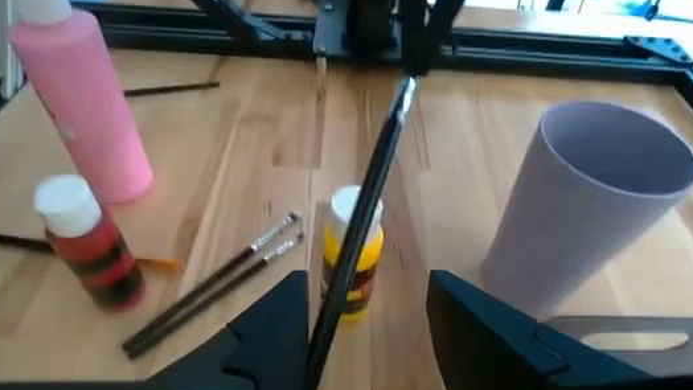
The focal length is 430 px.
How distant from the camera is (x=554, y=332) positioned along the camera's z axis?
0.071 metres

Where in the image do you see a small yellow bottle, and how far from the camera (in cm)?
(366, 283), 25.5 cm

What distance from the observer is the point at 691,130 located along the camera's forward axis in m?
0.460

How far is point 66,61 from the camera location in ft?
0.817

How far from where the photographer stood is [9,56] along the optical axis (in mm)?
426

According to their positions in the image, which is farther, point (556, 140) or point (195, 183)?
point (195, 183)

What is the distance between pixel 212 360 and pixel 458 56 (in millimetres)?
500

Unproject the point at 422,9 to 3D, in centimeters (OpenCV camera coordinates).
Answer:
(2.7, -6.7, 15.8)

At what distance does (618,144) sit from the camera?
0.826ft

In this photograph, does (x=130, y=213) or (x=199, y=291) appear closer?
(x=199, y=291)

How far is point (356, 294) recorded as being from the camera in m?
0.257

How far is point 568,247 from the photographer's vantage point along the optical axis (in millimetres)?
234

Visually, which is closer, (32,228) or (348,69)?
(32,228)

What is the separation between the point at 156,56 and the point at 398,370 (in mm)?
435

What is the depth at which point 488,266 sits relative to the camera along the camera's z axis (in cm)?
30.2

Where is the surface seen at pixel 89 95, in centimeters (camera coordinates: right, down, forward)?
(-16.4, -6.3, 26.9)

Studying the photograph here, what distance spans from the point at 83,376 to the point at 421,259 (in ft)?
0.765

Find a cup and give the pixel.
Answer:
(590, 212)

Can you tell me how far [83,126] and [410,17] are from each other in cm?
23.4
